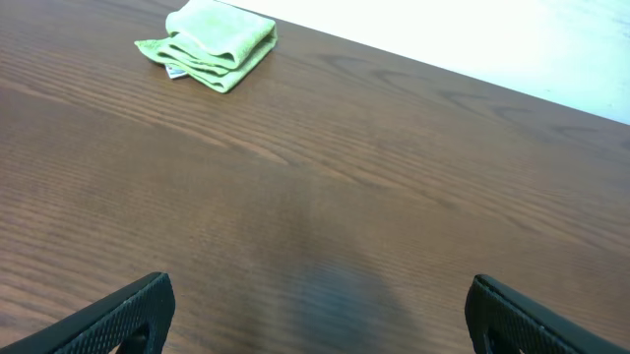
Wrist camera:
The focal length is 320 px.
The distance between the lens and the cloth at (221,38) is 393 millimetres.
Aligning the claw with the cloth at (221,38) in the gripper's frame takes 118 millimetres left and 54 millimetres up.
